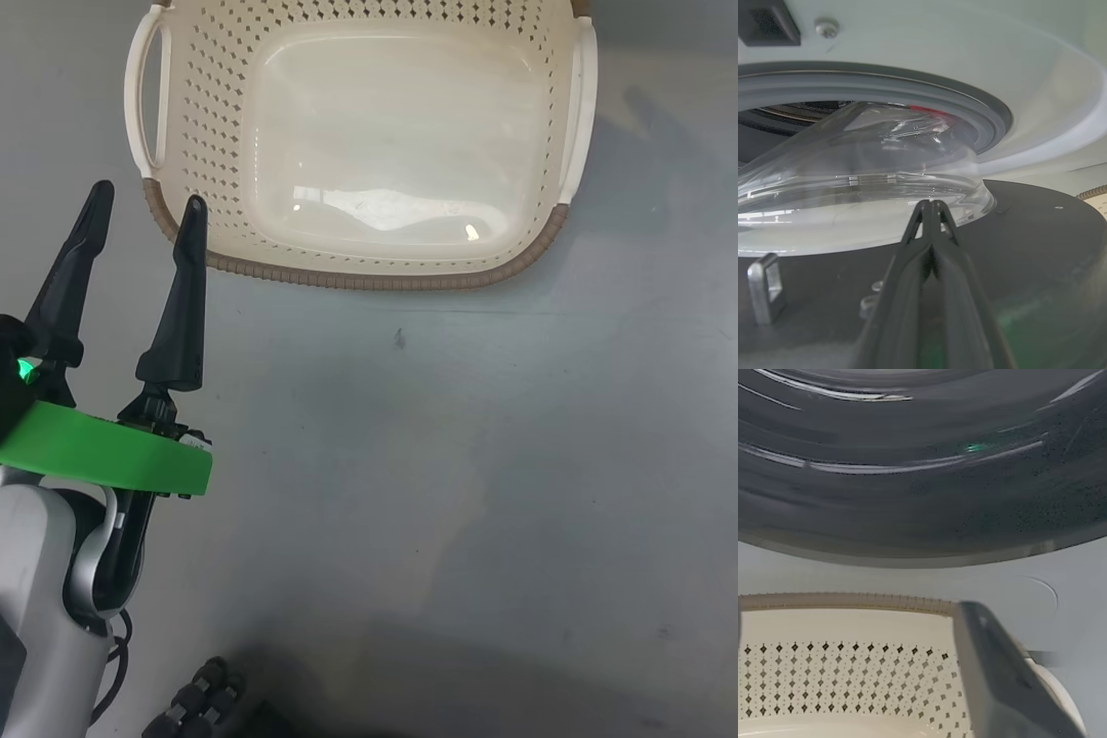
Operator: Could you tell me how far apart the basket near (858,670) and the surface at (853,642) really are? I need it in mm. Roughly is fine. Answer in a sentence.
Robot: The basket near (858,670) and the surface at (853,642) sit about 35mm from each other.
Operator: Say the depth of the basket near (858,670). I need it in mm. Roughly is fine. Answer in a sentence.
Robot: From the viewpoint of this photo, the basket near (858,670) is 423mm away.
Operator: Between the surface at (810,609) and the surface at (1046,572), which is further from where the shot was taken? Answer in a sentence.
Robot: Checking the surface at (1046,572) against the surface at (810,609), the farther from the camera turns out to be the surface at (1046,572).
